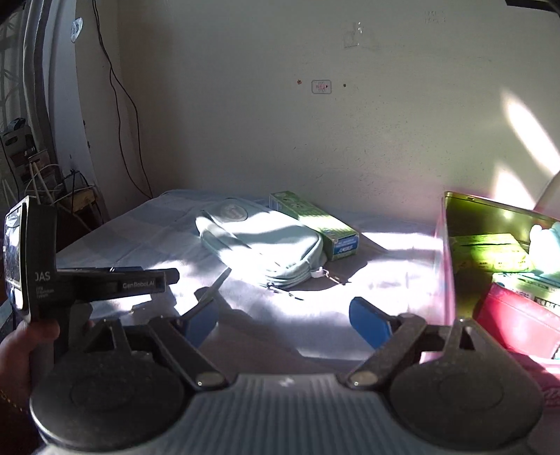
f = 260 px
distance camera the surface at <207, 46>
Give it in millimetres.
about 394 mm
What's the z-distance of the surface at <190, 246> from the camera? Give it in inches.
about 14.6 in
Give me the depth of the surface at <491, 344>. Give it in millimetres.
about 60 mm
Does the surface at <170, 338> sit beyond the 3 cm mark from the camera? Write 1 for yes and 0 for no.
1
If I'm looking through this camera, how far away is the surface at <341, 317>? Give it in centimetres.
about 23.7 cm
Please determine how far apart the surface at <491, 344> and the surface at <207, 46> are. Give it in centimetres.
about 58.3 cm
